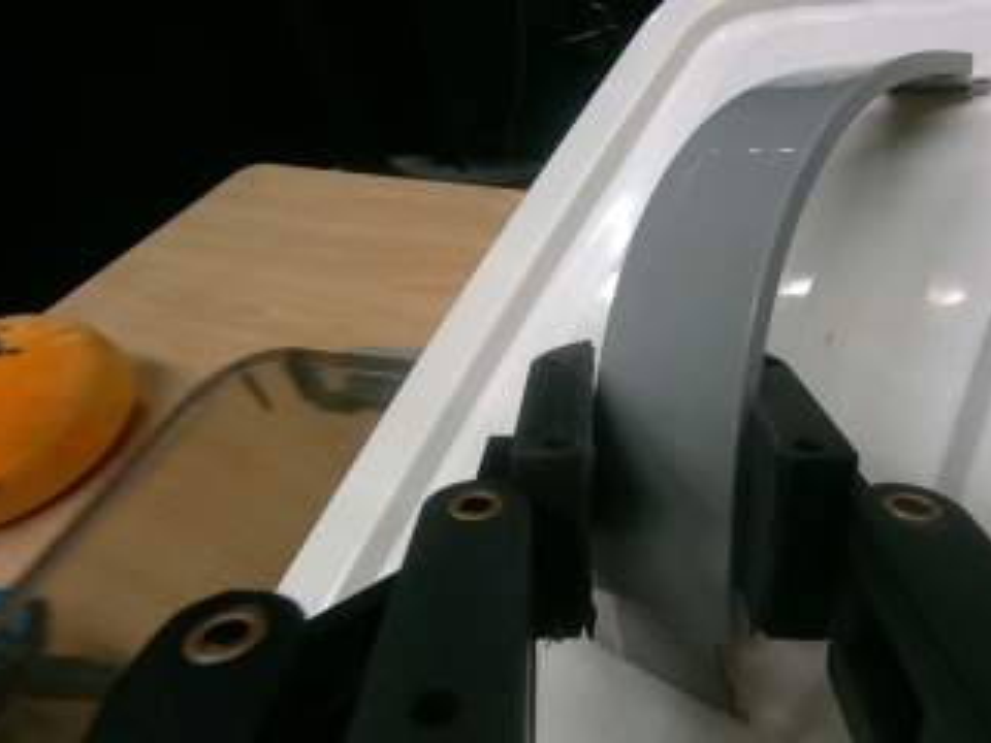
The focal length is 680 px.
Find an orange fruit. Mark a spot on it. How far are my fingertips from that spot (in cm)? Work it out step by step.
Where the fingertips would meet: pixel (640, 410), depth ≈ 11.2 cm
Orange fruit: pixel (17, 410), depth ≈ 38.1 cm
Ahead = object depth − fingertip depth = 38.1 − 11.2 = 26.9 cm
Right of the fingertips ≈ -33.4 cm
Down from the fingertips ≈ 1.6 cm
Straight-line distance = √(ahead² + right² + down²) = √(26.9² + (-33.4)² + 1.6²) = 42.9 cm
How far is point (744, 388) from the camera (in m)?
0.08
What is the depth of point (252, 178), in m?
0.71
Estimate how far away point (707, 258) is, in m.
0.09
